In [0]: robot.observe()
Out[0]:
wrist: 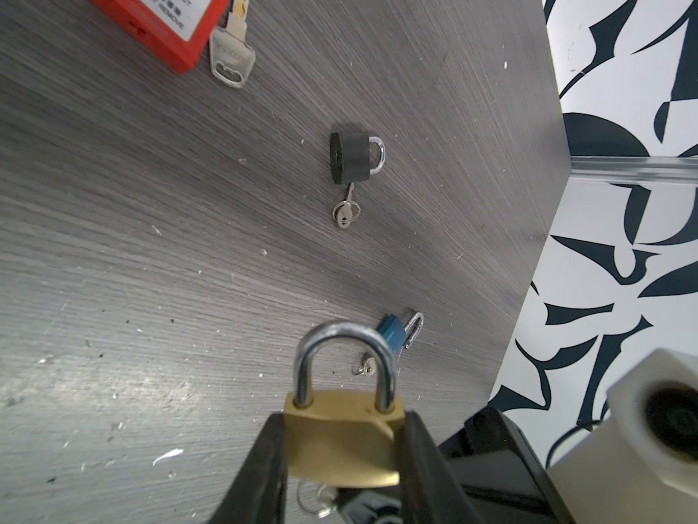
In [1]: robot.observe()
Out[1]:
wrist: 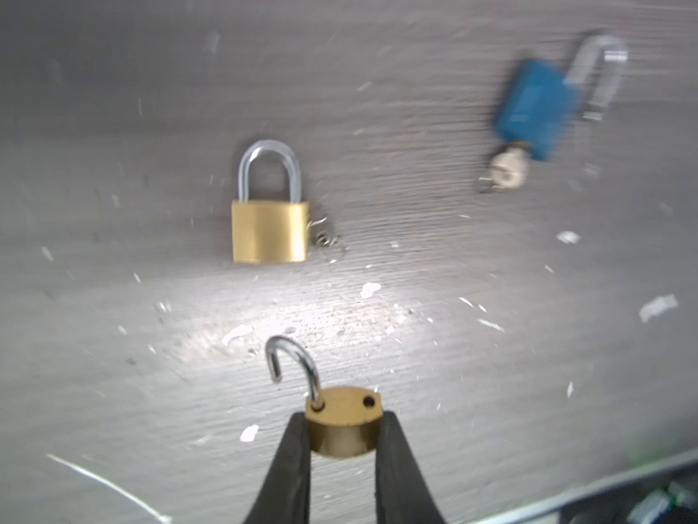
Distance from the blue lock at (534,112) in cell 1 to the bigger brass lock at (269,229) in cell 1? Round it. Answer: Best guess: 6 inches.
